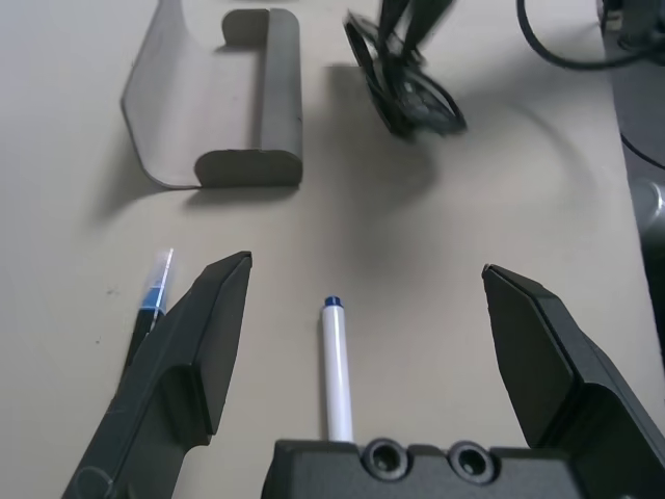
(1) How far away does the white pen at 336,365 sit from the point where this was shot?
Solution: About 171 mm
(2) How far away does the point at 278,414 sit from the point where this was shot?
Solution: About 162 mm
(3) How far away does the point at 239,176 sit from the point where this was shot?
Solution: About 226 mm
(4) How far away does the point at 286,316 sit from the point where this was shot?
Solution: About 187 mm
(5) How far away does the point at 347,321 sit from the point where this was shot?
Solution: About 187 mm
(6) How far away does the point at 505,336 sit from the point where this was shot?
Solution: About 110 mm
